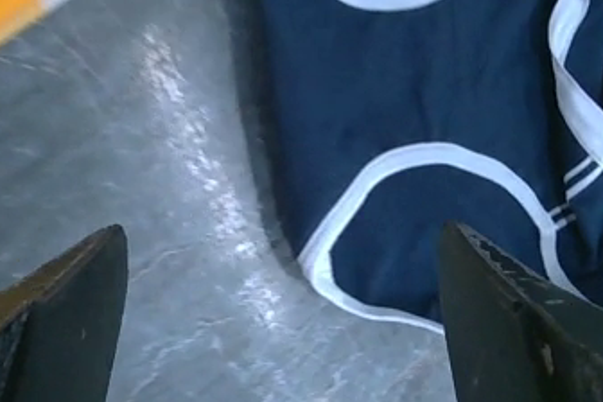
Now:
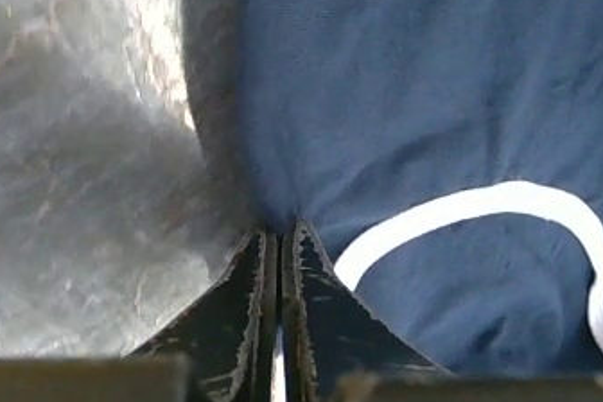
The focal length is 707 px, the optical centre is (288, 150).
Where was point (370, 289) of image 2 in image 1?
[356, 235]
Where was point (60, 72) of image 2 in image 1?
[161, 93]
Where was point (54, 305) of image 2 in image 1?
[165, 227]
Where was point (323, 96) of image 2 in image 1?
[301, 106]
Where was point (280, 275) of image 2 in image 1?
on the gripper
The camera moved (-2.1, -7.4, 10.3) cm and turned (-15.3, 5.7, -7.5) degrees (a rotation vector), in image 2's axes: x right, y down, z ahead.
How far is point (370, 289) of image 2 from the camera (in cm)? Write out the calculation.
Match in image 1: (356, 235)
Lens distortion: small
Without the rotation = (356, 235) rotated by (15.3, -5.7, 7.5) degrees = (286, 49)
Parallax in y = 49 − 289 = -240 px
Pixels from centre = 49 − 150 = -101 px
Depth = (focal length × move down − pixels from centre × move ahead) ÷ parallax = (707 × (-7.4) − (-101) × 10.3) ÷ (-240) = (-5231.8 − (-1040.3)) ÷ (-240) = -4191.5 ÷ (-240) = 17.5 cm
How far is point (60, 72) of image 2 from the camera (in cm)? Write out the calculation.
Match in image 1: (161, 93)
Lens distortion: small
Without the rotation = (161, 93) rotated by (15.3, -5.7, 7.5) degrees = (98, -133)
Parallax in y = -133 − 72 = -205 px
Pixels from centre = -133 − 150 = -283 px
Depth = (focal length × move down − pixels from centre × move ahead) ÷ parallax = (707 × (-7.4) − (-283) × 10.3) ÷ (-205) = (-5231.8 − (-2914.9)) ÷ (-205) = -2316.9 ÷ (-205) = 11.3 cm
